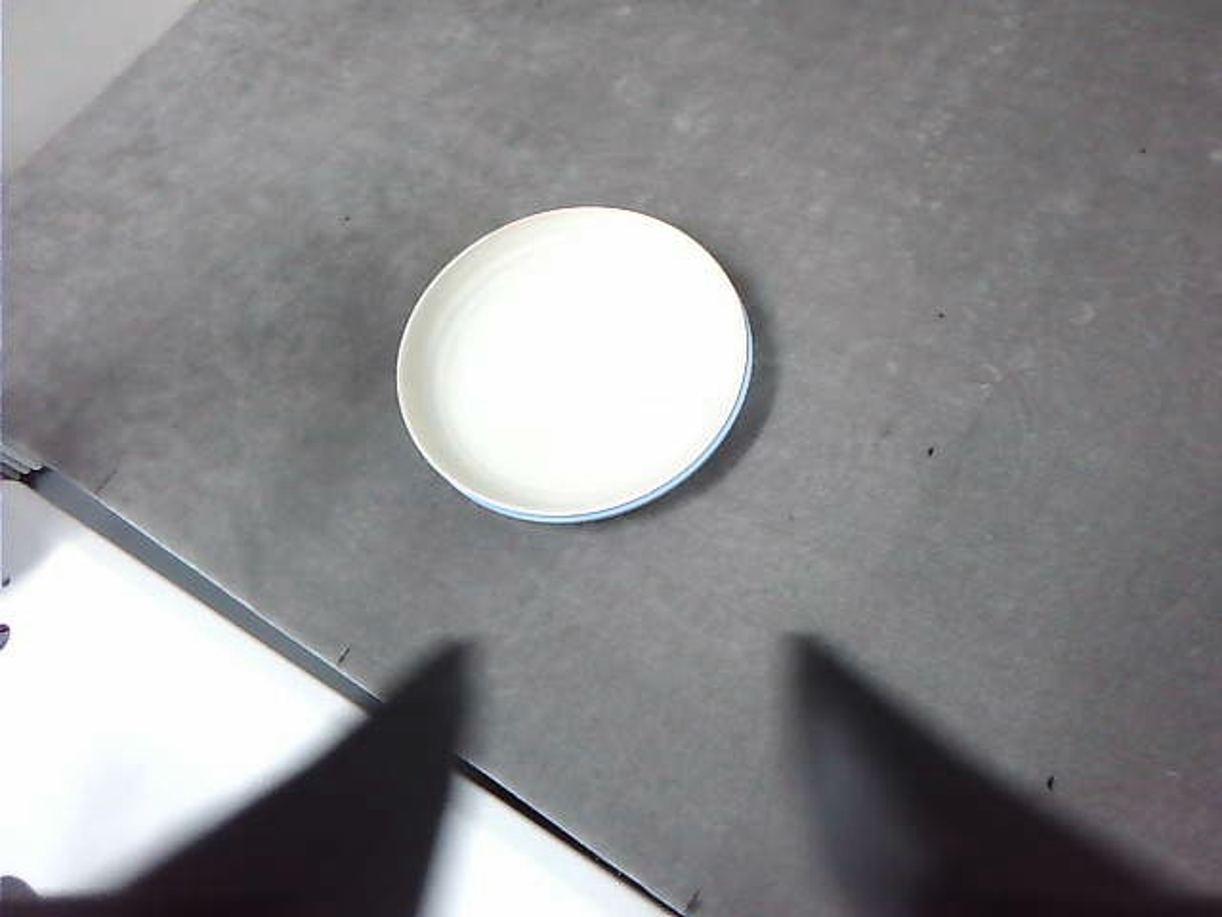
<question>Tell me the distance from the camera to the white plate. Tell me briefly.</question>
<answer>Looks like 51.1 centimetres.</answer>
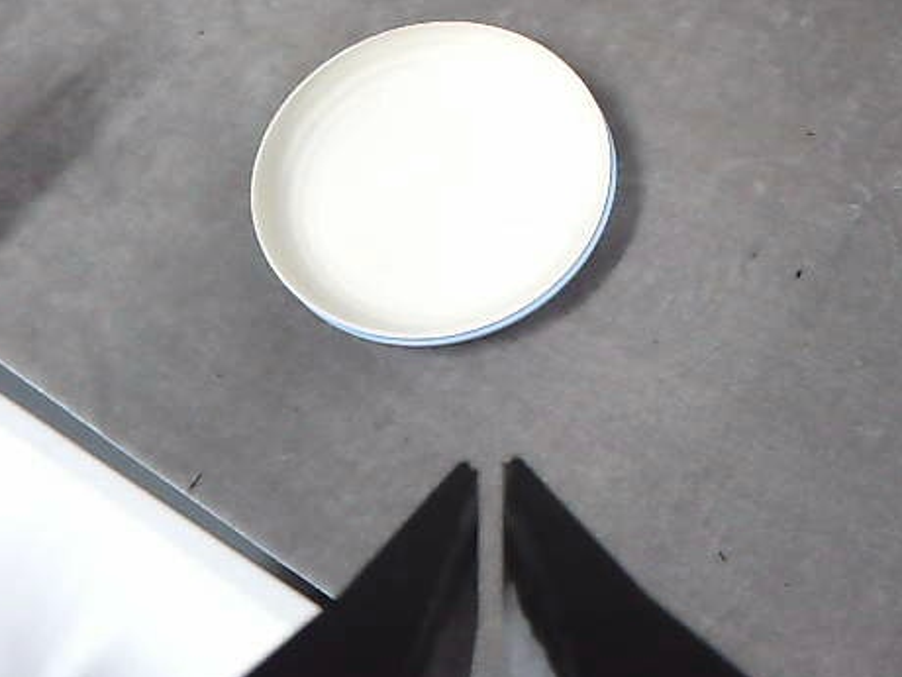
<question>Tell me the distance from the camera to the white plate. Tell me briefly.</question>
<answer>Looks like 51.1 centimetres.</answer>
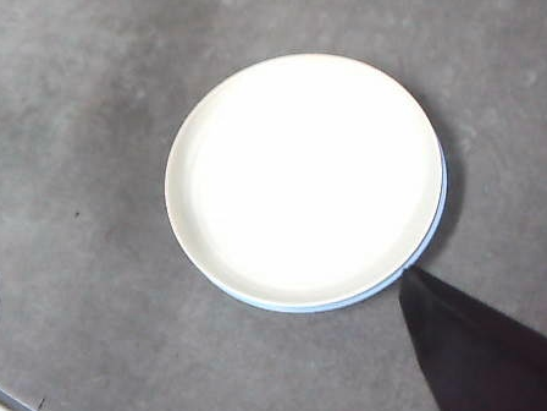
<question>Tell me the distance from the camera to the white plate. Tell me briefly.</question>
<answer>Looks like 43.5 centimetres.</answer>
